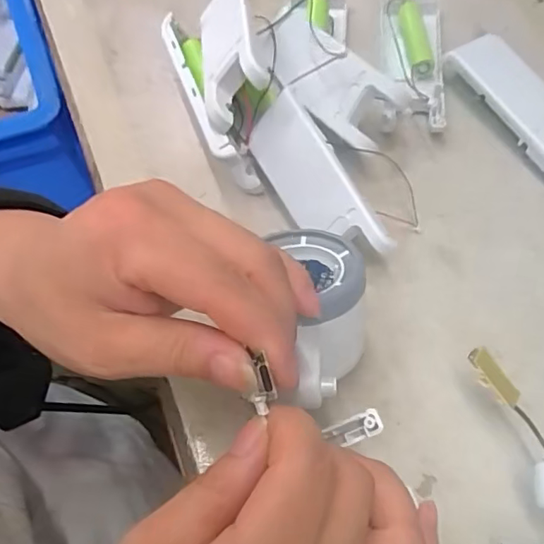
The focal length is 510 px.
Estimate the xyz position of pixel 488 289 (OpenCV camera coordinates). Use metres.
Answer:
(0.122, 0.011, 0.276)

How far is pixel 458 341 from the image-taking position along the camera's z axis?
0.26 meters

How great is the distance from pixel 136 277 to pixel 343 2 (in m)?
0.29

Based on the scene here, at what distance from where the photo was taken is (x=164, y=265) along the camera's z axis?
0.16 metres

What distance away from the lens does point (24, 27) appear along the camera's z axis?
0.46 metres

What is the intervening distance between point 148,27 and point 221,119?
0.14 m

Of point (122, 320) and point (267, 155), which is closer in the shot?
point (122, 320)

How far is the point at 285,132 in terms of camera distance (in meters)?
0.29

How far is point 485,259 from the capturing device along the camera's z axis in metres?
0.28

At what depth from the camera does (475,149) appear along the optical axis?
1.048 feet

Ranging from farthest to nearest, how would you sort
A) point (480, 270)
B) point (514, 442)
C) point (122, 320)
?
1. point (480, 270)
2. point (514, 442)
3. point (122, 320)

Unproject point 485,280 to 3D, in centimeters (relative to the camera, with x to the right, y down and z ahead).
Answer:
(12.1, 0.6, 27.8)

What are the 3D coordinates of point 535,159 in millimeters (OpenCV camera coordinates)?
(155, -64, 300)

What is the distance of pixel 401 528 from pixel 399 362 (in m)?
0.13

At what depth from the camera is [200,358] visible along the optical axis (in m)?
0.17

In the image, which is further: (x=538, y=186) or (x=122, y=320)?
(x=538, y=186)

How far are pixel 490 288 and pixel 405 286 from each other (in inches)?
1.89

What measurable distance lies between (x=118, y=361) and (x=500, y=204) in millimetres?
234

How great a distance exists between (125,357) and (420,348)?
15.6 cm

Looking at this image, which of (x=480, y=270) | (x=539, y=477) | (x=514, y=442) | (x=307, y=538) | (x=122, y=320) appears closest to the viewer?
(x=307, y=538)

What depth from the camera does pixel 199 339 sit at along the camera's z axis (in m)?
0.17

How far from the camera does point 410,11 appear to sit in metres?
0.36
